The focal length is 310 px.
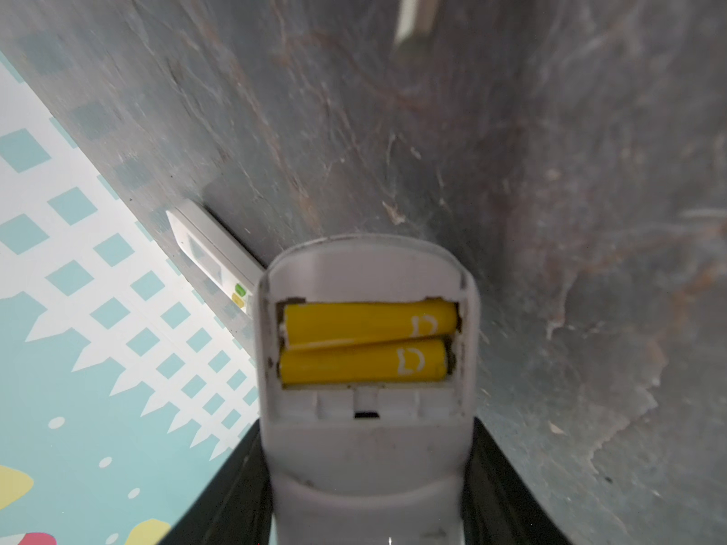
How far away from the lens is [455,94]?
5.6 centimetres

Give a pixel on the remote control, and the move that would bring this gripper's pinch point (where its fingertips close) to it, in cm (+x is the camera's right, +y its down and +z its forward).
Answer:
(364, 443), offset (0.0, -0.8, -1.7)

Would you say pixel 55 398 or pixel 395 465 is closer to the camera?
pixel 395 465

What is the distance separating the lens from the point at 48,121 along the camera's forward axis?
0.307 m

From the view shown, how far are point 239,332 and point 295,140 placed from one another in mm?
384

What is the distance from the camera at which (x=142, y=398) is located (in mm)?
459

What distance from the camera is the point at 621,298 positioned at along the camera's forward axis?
6.1 cm

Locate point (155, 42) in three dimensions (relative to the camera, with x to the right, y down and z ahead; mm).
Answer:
(-73, -75, 105)

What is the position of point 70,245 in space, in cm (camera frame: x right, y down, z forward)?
(-33.1, -3.0, 34.8)

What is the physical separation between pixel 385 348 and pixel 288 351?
25 mm

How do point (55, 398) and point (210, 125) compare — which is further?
point (55, 398)

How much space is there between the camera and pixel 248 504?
73 millimetres

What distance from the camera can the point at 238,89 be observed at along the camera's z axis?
9.3cm

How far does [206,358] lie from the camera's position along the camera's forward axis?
52.1cm

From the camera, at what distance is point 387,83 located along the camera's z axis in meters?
0.062

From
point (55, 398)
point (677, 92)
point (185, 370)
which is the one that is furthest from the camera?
point (185, 370)

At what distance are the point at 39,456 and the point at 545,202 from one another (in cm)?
58.6

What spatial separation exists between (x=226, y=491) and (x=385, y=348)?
45 mm
